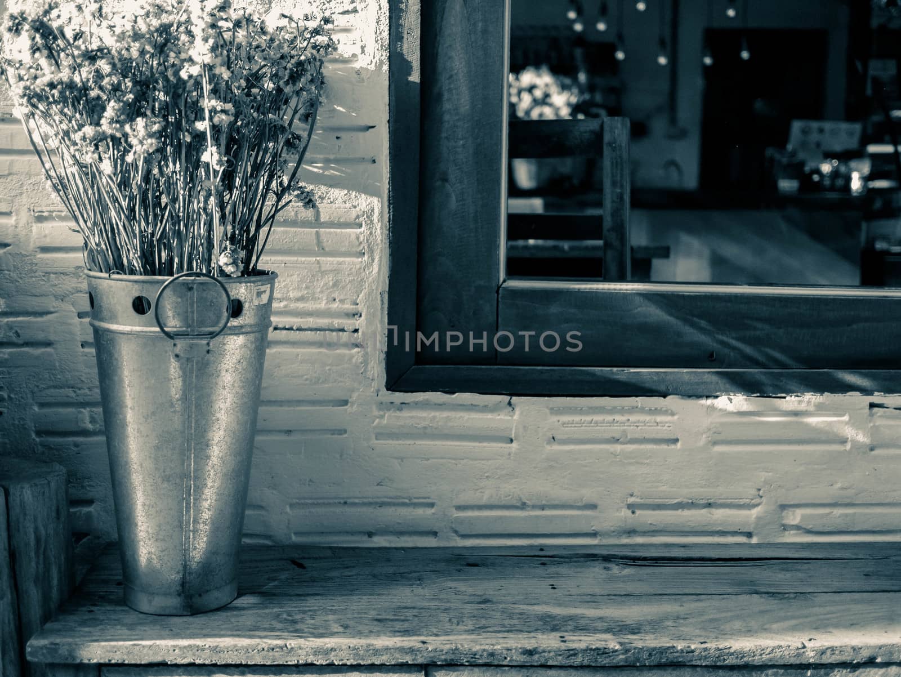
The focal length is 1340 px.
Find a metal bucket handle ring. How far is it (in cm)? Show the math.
Position in the image: (192, 335)
Endpoints: (153, 310), (231, 303)
Span in pixels = √((231 - 153)² + (310 - 303)²) = 78 px
Actual span ≈ 7.3 cm
Distance from the camera = focal length × actual span / span in pixels = 1340 × 7.3 / 78 = 125.4 cm
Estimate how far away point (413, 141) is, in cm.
151.4
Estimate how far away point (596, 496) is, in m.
1.58
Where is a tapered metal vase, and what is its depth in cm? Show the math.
Position in the image: (179, 426)
Endpoints: (179, 613), (184, 275)
Span in pixels = √((184 - 179)² + (613 - 275)²) = 338 px
Actual span ≈ 32.7 cm
Distance from the camera = focal length × actual span / span in pixels = 1340 × 32.7 / 338 = 129.6 cm
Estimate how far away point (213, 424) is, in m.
1.29
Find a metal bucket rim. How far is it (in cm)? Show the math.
Position in the image: (164, 277)
Endpoints: (85, 274), (277, 276)
Span in pixels = √((277 - 85)² + (276 - 274)²) = 192 px
Actual span ≈ 18.9 cm
Distance from the camera = focal length × actual span / span in pixels = 1340 × 18.9 / 192 = 131.9 cm
